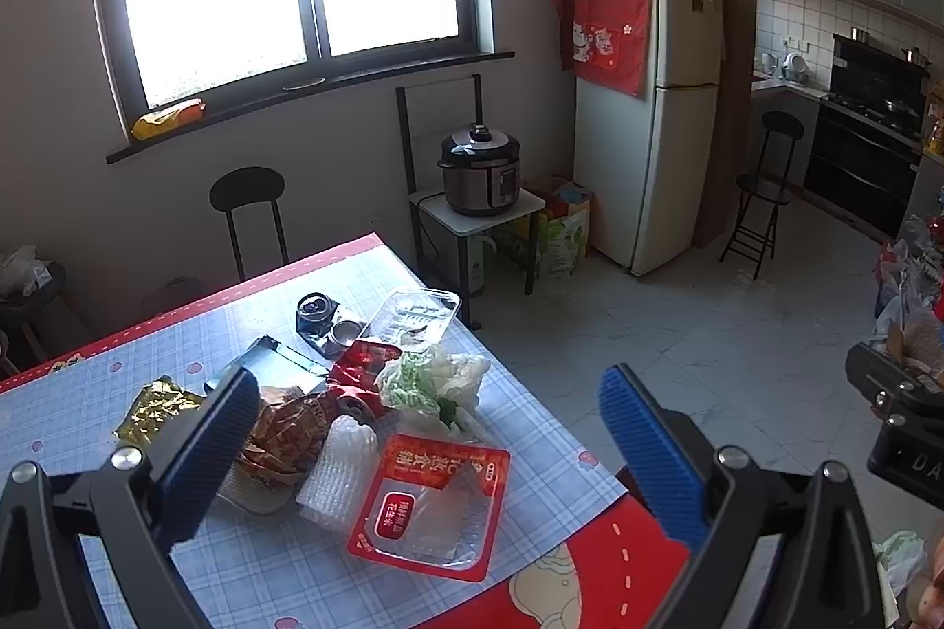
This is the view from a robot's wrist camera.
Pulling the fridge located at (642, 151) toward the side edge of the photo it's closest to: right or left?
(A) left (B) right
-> (B) right
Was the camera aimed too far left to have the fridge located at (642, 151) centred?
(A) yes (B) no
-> (A) yes
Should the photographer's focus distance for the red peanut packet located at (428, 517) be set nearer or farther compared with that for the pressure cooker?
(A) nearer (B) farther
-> (A) nearer
